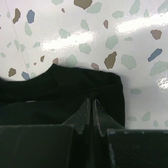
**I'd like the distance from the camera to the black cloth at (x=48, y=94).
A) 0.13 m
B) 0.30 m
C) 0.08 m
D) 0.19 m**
D) 0.19 m

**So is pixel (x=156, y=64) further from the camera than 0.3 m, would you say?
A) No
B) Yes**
A) No

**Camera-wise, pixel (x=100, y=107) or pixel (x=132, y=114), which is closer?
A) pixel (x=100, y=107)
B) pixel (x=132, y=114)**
A) pixel (x=100, y=107)

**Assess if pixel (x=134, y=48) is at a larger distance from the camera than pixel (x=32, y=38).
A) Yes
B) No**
B) No

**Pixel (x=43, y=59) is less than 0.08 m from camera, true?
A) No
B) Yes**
A) No

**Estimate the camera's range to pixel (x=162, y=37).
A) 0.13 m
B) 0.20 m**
A) 0.13 m

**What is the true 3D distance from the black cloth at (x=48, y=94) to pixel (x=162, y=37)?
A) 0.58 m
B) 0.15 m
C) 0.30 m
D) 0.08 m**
B) 0.15 m

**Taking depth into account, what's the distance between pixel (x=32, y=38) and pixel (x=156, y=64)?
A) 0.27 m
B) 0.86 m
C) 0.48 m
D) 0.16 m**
D) 0.16 m

